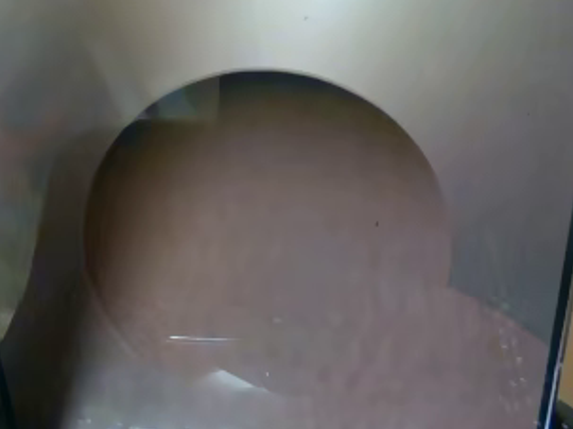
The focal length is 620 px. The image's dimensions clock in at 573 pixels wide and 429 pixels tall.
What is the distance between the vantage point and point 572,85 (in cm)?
7.0

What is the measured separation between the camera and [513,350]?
0.267 ft

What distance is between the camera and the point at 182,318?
3.20 inches

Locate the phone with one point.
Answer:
(271, 252)

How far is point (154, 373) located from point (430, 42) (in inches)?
2.18

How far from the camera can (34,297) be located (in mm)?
81

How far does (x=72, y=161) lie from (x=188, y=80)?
0.017 m

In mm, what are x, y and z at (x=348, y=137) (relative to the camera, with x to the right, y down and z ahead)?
(7, -9, 73)

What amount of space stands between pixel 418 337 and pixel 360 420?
0.049 ft

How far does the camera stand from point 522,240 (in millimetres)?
77

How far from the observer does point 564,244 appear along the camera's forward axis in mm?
77

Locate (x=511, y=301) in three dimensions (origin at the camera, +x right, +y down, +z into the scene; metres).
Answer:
(0.029, 0.011, 0.079)

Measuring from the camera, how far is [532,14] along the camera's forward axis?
6.7 cm

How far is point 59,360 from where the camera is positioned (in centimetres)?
8.4
